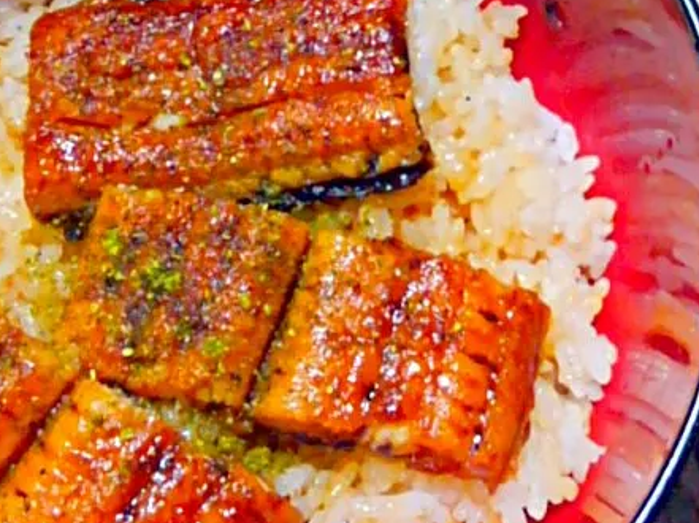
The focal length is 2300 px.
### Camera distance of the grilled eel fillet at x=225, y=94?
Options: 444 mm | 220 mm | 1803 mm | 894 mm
444 mm

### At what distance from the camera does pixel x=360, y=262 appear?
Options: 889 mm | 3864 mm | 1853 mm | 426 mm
426 mm

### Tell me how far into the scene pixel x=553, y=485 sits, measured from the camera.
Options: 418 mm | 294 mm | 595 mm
418 mm

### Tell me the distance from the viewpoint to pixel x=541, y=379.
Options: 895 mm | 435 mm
435 mm

